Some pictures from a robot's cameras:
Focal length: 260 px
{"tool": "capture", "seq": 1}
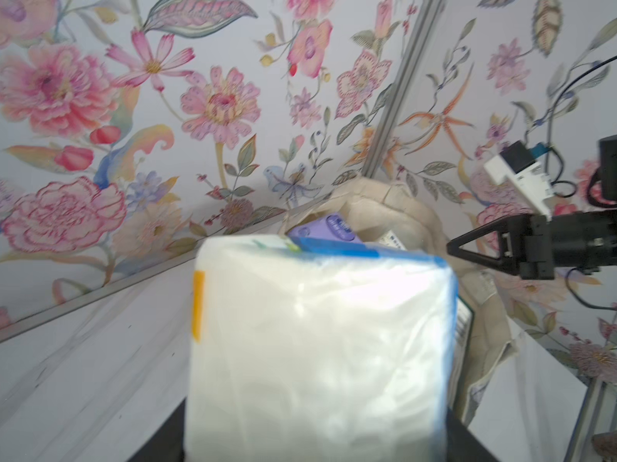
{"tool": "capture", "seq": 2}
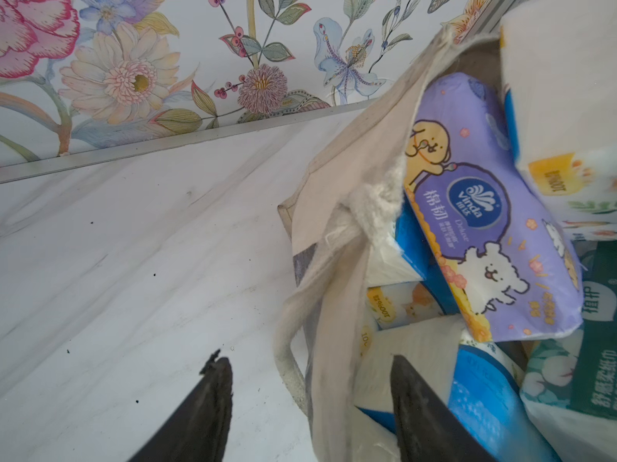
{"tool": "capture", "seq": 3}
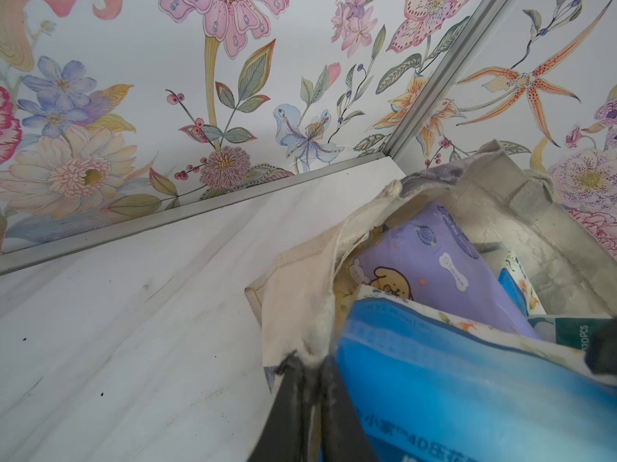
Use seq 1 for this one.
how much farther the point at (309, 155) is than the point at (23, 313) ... 21.7 cm
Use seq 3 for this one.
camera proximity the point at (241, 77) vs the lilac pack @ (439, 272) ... the lilac pack @ (439, 272)
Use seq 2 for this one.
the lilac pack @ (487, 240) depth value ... 13.0 cm
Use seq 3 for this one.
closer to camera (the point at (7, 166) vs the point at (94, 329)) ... the point at (7, 166)
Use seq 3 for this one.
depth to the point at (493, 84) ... 50.3 cm
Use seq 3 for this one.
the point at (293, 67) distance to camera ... 36.1 cm
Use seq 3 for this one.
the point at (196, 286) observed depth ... 35.8 cm
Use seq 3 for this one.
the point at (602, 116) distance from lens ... 40.7 cm
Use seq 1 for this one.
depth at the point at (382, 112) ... 74.0 cm
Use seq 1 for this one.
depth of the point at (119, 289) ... 53.5 cm
